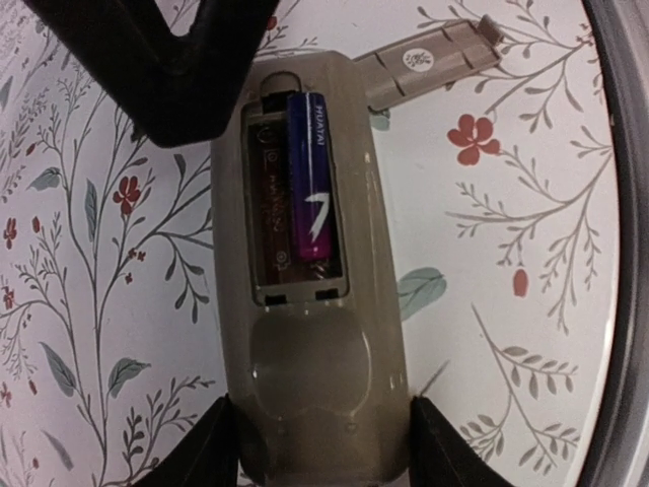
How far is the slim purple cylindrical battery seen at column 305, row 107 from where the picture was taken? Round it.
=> Around 9 cm.
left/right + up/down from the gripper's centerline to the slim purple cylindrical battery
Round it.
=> 0 cm left / 8 cm up.
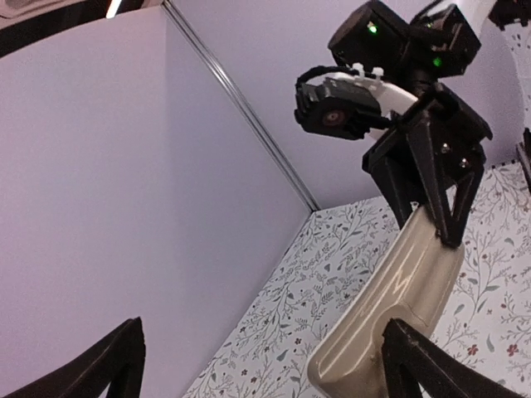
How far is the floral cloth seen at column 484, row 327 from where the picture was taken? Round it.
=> Around 31 cm.
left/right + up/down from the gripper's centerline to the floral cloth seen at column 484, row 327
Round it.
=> 33 cm right / 23 cm down.
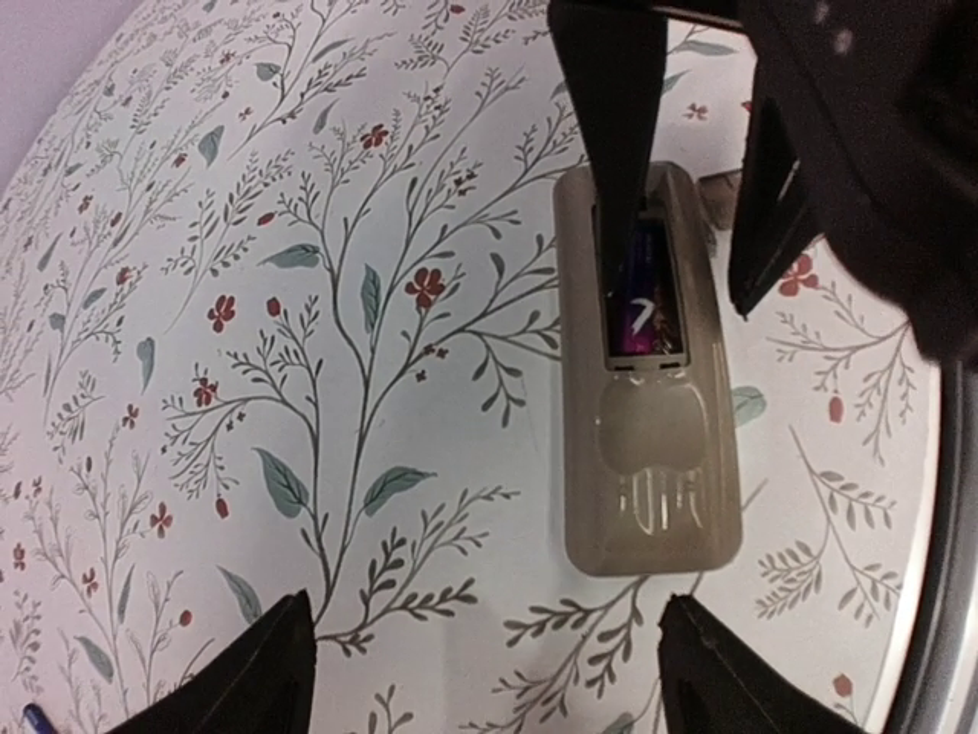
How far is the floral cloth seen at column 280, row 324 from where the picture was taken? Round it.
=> Around 20 cm.
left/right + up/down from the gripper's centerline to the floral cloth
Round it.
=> 8 cm left / 2 cm up.
